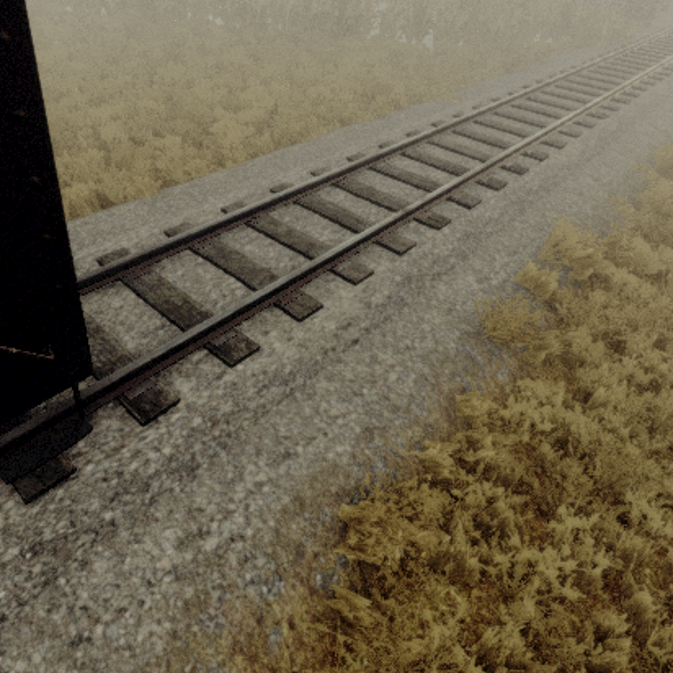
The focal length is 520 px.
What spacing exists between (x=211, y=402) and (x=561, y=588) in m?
3.22

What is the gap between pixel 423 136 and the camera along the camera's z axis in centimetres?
1034

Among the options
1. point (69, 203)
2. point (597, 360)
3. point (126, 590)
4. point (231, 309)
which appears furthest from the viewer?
point (69, 203)

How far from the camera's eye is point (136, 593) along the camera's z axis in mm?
3734

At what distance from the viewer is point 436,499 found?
4808mm

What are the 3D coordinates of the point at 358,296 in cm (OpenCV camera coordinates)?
(23, -51, 641)

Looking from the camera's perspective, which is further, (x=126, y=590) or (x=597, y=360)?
(x=597, y=360)

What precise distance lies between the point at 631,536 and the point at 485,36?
69.7 ft

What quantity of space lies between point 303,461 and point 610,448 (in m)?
2.95

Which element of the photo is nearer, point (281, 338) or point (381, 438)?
point (381, 438)

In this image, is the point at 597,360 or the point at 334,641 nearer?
the point at 334,641

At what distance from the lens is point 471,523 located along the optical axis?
4837mm

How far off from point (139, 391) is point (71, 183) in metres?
6.11

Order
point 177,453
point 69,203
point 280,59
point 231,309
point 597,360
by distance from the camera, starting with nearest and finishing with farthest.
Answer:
point 177,453 < point 231,309 < point 597,360 < point 69,203 < point 280,59

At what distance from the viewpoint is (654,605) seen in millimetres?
4915

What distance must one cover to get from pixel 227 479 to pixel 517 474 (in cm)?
267

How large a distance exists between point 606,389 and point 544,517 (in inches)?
74.4

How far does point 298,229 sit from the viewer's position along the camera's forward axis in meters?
7.40

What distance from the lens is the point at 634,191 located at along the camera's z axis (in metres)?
10.6

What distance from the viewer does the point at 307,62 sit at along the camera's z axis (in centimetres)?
1568

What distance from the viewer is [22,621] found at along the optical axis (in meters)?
3.49

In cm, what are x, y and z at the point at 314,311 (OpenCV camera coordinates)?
(-28, -31, 600)

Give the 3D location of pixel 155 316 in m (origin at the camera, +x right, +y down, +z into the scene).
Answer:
(-2.02, -0.23, 5.61)
